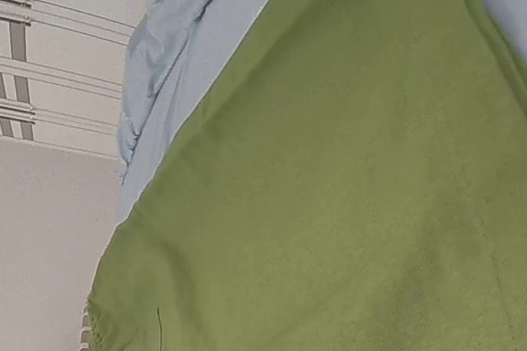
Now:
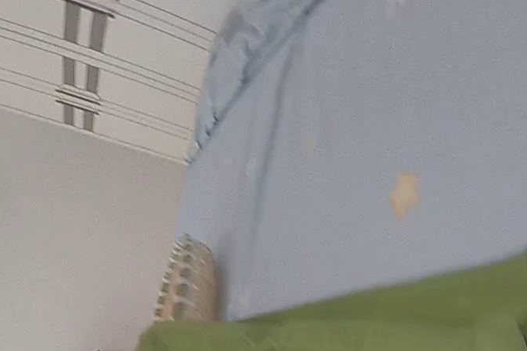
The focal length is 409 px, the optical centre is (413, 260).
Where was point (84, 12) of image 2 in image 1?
[0, 23]
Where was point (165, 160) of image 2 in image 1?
[105, 160]
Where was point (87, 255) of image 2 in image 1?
[43, 267]
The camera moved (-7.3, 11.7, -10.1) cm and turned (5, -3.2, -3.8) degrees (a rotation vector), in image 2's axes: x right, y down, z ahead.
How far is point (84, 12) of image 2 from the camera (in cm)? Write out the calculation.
In image 1: (0, 23)
Lens distortion: too large to triangulate
Estimated depth ≈ 115.8 cm
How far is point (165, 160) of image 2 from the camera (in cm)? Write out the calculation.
In image 1: (105, 160)
Lens distortion: too large to triangulate
Estimated depth ≈ 238.9 cm
